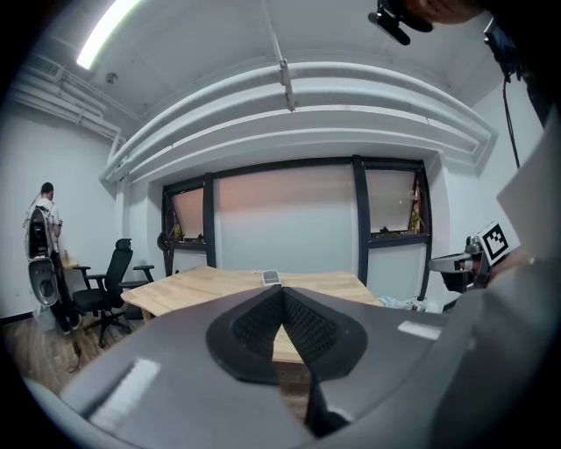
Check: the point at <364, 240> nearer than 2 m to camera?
yes

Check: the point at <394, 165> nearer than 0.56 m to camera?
no

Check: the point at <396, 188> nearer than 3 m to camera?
yes

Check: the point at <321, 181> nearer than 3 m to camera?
yes

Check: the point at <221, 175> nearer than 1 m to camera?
no

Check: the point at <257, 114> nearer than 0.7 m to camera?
no

